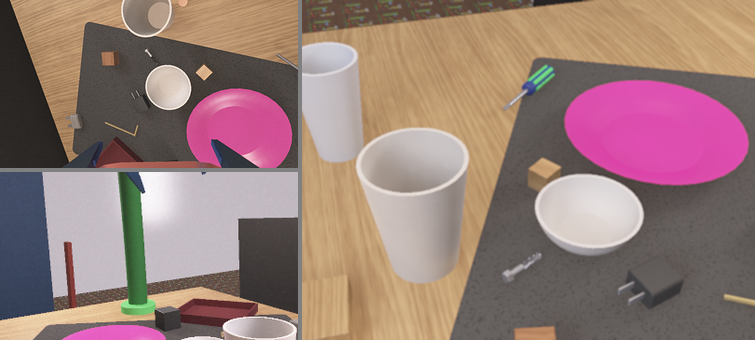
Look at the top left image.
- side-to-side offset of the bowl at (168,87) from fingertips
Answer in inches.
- right by 1.2 inches
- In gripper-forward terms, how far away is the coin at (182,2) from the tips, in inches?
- 11.4 inches
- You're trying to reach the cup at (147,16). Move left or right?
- left
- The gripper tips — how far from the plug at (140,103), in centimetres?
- 29.2 centimetres
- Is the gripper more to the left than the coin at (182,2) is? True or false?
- true
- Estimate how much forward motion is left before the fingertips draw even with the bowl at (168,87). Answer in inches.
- 11.1 inches
